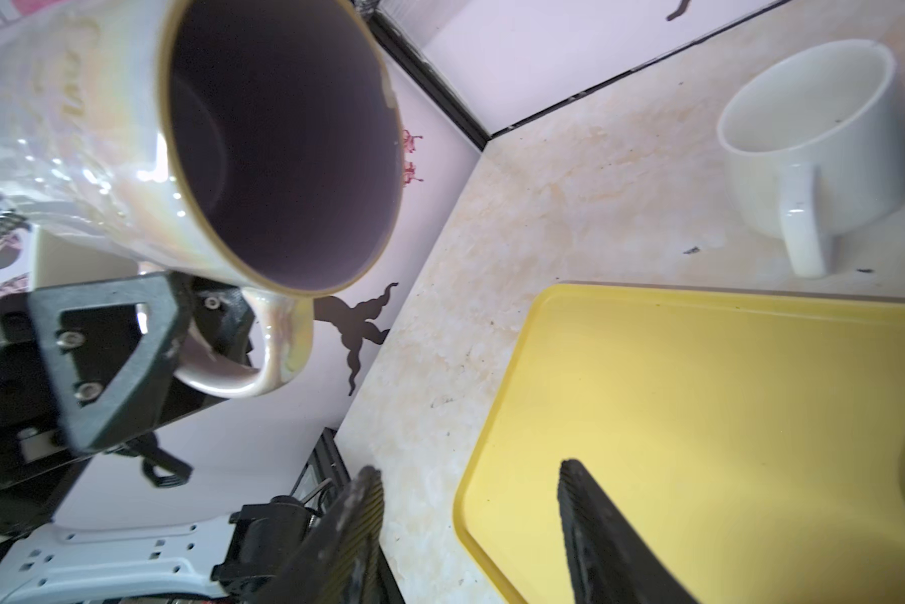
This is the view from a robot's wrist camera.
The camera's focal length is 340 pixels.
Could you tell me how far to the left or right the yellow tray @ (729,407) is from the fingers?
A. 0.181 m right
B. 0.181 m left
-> A
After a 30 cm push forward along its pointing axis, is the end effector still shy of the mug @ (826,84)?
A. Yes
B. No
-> B
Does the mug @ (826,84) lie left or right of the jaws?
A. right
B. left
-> A
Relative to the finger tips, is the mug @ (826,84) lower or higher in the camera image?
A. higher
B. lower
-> A
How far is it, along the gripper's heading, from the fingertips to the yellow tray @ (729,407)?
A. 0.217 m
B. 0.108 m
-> B
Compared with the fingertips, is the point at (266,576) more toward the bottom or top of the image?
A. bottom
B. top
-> A
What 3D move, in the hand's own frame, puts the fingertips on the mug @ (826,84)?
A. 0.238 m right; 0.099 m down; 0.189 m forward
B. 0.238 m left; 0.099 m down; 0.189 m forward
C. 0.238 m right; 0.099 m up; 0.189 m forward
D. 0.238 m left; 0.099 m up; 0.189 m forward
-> C
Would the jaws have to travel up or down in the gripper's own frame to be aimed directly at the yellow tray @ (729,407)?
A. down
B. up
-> A
